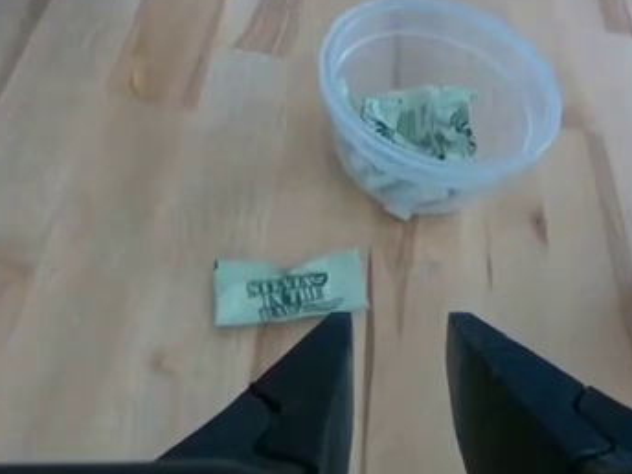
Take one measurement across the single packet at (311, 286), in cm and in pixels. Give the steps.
True size ≈ 6.2 cm
Endpoints: (213, 294), (365, 283)
Size in the image = √((365 - 213)² + (294 - 283)²) = 152 px
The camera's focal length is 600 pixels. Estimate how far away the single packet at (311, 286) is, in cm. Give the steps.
Depth = focal length · true size / size in the image = 600 · 6.2 / 152 = 24.5 cm
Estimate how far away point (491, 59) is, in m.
0.29
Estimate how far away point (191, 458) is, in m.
0.06
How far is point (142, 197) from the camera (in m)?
0.26
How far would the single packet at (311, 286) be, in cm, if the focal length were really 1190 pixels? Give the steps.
Depth = focal length · true size / size in the image = 1190 · 6.2 / 152 = 48.5 cm
